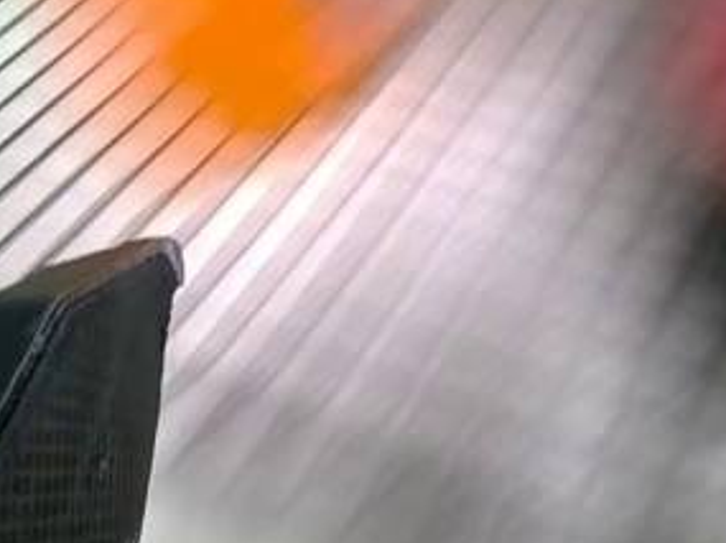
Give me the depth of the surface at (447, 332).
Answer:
22.0 centimetres.
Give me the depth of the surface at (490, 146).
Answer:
25.5 centimetres.
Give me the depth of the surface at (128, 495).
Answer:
8.9 centimetres.
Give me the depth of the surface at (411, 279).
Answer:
23.1 centimetres.
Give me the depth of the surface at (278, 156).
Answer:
26.0 centimetres.
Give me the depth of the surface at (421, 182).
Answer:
25.0 centimetres.
